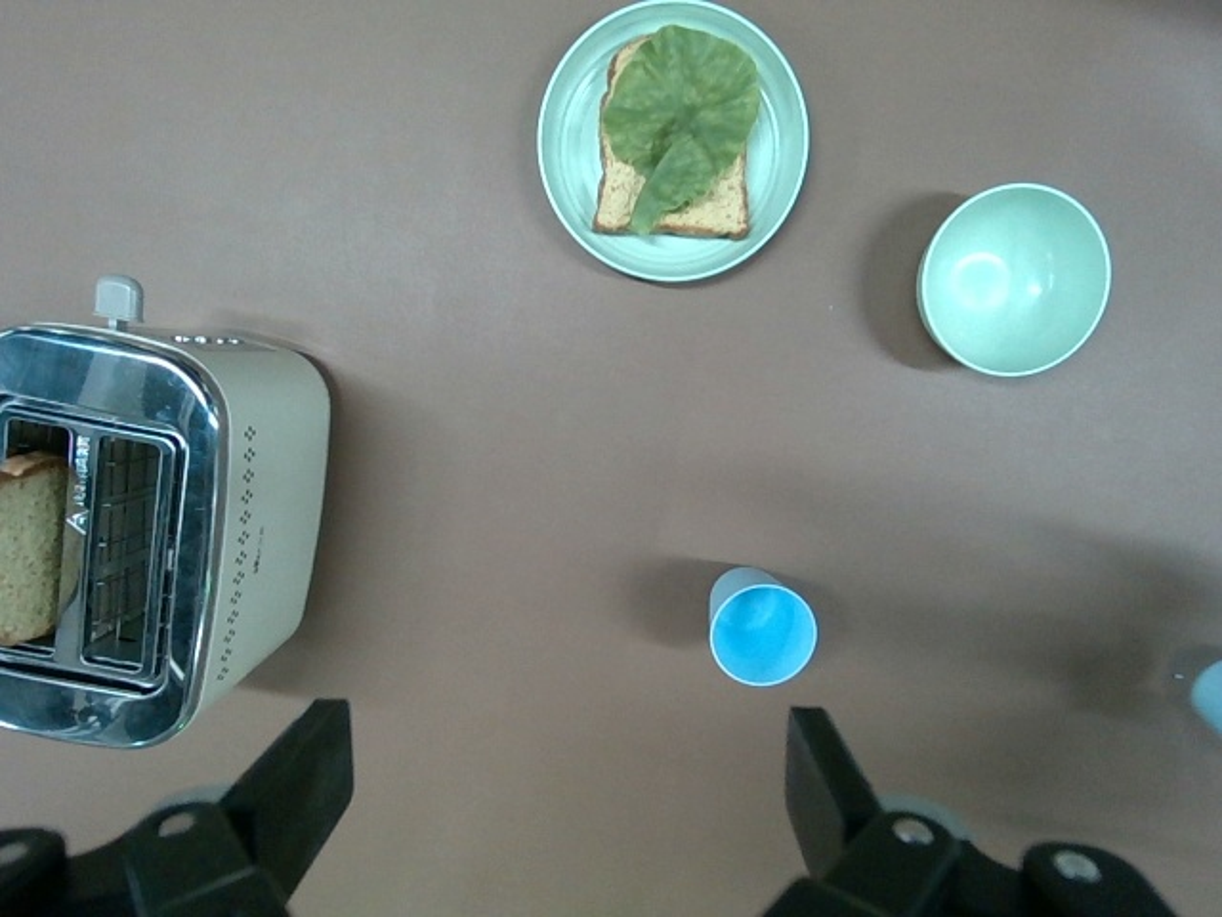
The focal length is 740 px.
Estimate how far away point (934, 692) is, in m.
0.628
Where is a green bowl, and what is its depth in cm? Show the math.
Location: (1016, 268)
Opposite edges: (951, 215), (1080, 345)
Apparent size = sqrt((1080 - 951)^2 + (345 - 215)^2) = 183 px
True size ≈ 13.4 cm
Depth = focal length * true size / apparent size = 740 * 13.4 / 183 = 54.2 cm
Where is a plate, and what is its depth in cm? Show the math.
Location: (778, 144)
Opposite edges: (537, 141), (808, 141)
Apparent size = 808 - 537 = 271 px
True size ≈ 20.1 cm
Depth = focal length * true size / apparent size = 740 * 20.1 / 271 = 54.9 cm
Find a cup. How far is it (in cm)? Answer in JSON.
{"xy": [760, 625], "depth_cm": 59.9}
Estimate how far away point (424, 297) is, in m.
0.583
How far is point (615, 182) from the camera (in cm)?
54.8
